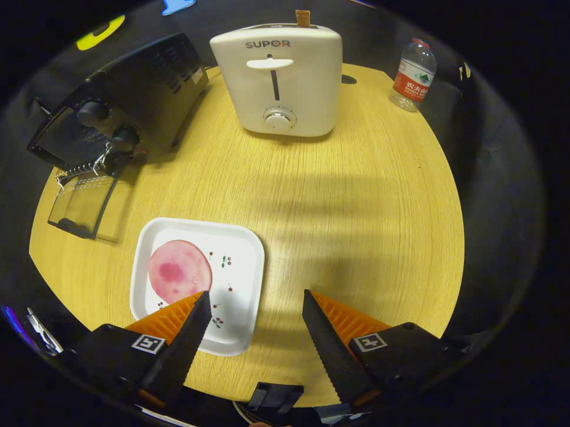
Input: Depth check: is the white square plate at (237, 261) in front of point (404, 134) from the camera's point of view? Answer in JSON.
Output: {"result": true}
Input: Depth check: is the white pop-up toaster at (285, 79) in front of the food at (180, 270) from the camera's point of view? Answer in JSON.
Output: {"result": true}
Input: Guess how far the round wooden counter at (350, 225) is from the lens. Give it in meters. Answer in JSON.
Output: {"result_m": 0.186}
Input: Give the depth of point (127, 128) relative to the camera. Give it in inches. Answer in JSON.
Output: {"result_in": 5.9}
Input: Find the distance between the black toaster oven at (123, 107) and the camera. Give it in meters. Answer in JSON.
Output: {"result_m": 0.116}
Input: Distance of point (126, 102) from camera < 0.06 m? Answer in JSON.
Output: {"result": false}
